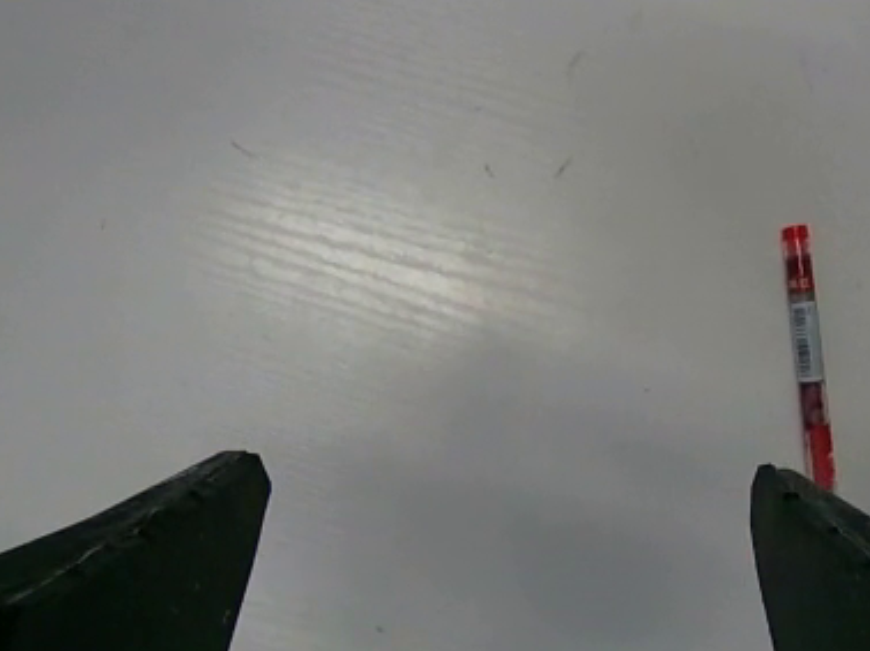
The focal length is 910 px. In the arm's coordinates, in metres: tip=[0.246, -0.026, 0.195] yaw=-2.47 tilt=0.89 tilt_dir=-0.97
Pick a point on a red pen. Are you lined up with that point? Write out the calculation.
Red pen: at (797, 238)
Going straight down, the gripper lands at: (477, 426)
Error right in the picture: about 0.116 m
Error up in the picture: about 0.071 m
Picture right, in the arm's axes = (cos(yaw), sin(yaw)) = (cos(-2.47), sin(-2.47)) = (-0.783, -0.622)
Picture up, in the arm's axes = (-sin(yaw), cos(yaw)) = (0.622, -0.783)
Move = error right * picture right + error up * picture up = 0.116 * (-0.783, -0.622) + 0.071 * (0.622, -0.783) = (-0.047, -0.128) m
Target = tip + move = (0.246, -0.026) + (-0.047, -0.128) = (0.199, -0.154) m
Length of the move = sqrt((-0.047)^2 + (-0.128)^2) = 0.136 m
Lined up (within 0.02 m)? 0.136 >= 0.02, so no
